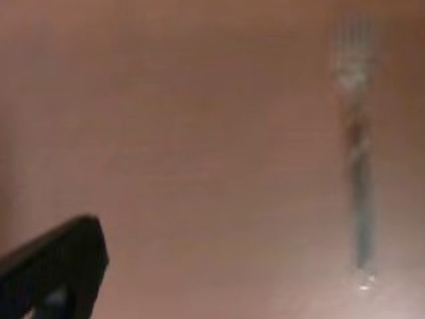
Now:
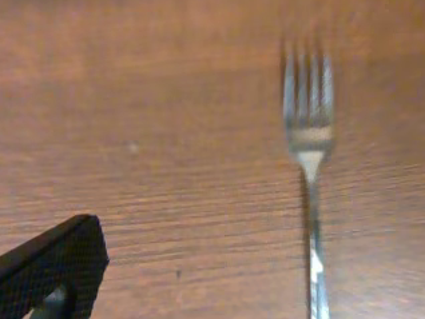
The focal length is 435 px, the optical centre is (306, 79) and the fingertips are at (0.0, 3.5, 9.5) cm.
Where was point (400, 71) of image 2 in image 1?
[413, 27]
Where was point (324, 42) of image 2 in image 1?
[361, 9]
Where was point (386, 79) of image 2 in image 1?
[404, 33]
